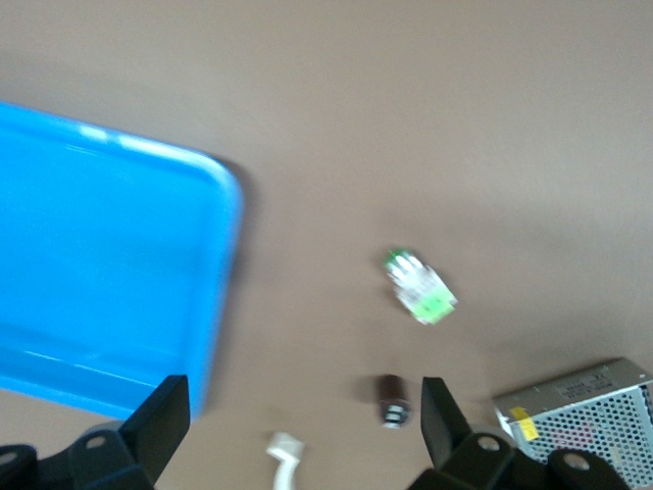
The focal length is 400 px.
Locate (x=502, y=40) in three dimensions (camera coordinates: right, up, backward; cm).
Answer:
(13.8, 16.7, -31.4)

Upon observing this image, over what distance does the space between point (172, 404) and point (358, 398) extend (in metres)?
0.278

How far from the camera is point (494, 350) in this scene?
0.366 m

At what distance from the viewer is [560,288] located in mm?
351

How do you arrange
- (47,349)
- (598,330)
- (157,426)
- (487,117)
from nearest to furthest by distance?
(157,426)
(487,117)
(598,330)
(47,349)

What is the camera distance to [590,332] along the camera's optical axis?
0.357 metres

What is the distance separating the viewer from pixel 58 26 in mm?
331

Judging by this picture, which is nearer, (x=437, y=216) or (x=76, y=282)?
(x=437, y=216)

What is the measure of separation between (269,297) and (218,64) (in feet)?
0.678

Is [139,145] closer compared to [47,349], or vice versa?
[139,145]

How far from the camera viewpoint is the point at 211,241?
1.173ft

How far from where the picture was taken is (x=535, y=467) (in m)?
0.102

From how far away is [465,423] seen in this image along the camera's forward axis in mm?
118

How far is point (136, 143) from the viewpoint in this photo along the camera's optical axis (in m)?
0.327

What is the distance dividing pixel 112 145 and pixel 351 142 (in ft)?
0.656

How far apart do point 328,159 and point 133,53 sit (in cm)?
18.8

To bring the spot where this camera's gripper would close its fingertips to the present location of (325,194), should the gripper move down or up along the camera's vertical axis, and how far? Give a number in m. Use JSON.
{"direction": "up", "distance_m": 0.110}

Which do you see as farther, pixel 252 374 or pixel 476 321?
pixel 252 374

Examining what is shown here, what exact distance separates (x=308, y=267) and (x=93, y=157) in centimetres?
21.6

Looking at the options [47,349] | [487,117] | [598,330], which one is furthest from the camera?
[47,349]

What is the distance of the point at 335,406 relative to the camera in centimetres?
38.7

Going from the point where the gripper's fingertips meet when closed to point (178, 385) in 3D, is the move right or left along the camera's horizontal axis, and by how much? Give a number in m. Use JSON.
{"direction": "left", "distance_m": 0.044}

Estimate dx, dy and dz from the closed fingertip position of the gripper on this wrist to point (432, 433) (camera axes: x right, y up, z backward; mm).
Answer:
(45, -1, 30)

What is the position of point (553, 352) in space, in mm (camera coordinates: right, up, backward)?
(207, -96, -363)

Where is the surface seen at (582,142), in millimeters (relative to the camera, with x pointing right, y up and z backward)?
(209, 89, -325)

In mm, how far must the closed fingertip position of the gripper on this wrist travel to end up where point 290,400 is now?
243

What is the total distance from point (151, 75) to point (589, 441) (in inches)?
19.41
